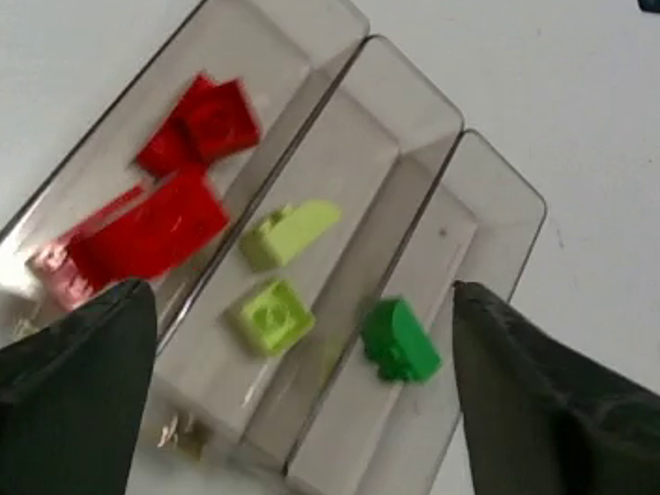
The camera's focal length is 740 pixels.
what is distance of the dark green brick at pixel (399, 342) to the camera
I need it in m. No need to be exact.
roughly 0.41 meters
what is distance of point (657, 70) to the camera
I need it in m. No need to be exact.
roughly 0.64 meters
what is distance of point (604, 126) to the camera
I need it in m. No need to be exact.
roughly 0.59 meters
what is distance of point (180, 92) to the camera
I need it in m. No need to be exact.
roughly 0.40 meters
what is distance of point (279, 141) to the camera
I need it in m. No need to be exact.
roughly 0.40 meters
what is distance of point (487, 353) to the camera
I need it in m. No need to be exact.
roughly 0.12 meters
